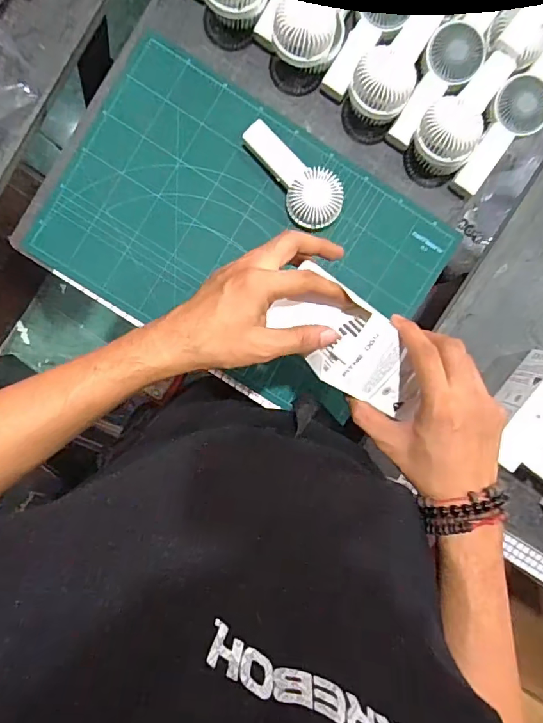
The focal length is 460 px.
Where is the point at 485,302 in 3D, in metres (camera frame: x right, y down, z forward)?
(0.269, -0.074, 0.583)

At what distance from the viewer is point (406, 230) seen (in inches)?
22.46

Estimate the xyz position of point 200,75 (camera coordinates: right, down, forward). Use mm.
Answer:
(-84, -340, 551)

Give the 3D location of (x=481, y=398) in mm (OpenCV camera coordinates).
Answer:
(164, 29, 361)

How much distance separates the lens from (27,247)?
56.0 centimetres

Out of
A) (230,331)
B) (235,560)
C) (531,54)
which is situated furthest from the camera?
(531,54)

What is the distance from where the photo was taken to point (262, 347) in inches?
14.25

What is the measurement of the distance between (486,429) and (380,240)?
292 millimetres

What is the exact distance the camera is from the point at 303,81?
1.805 ft

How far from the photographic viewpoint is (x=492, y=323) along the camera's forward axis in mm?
587

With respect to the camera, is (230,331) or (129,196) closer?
(230,331)

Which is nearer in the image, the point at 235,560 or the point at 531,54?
the point at 235,560

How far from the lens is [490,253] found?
22.86 inches

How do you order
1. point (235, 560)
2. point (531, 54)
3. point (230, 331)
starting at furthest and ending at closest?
point (531, 54), point (230, 331), point (235, 560)

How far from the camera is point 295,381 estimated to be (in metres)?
0.575

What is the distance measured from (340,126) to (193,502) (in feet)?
1.567

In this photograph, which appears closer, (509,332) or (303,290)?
(303,290)

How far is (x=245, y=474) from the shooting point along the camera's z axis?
13.51 inches

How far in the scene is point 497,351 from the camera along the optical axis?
0.590m

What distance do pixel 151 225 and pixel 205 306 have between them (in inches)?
10.26

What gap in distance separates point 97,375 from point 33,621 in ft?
0.514

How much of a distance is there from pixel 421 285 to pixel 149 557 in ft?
1.446

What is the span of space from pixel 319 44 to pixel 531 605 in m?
1.666
